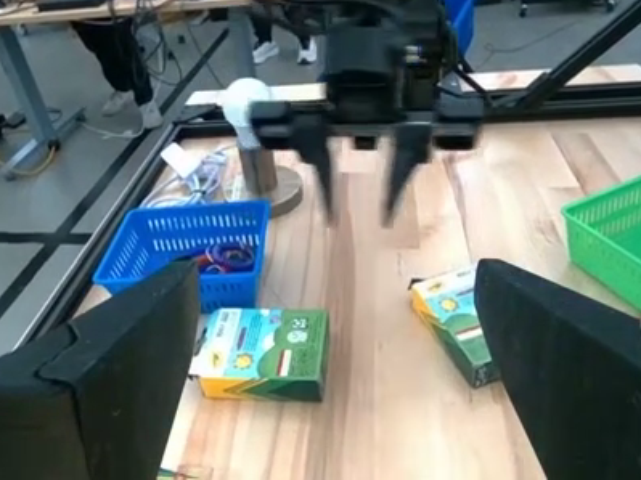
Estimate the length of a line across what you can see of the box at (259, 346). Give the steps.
Physical size ≈ 7.1 cm
Opposite edges: (258, 397), (260, 311)
Size in pixels = √((260 − 258)² + (397 − 311)²) = 86 px
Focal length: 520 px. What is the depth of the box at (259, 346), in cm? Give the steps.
Depth = focal length × physical size ÷ size in pixels = 520 × 7.1 ÷ 86 = 42.9 cm
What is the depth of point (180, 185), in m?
0.686
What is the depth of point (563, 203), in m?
0.564
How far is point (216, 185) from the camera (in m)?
0.659
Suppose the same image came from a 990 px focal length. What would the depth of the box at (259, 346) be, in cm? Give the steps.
Depth = focal length × physical size ÷ size in pixels = 990 × 7.1 ÷ 86 = 81.7 cm
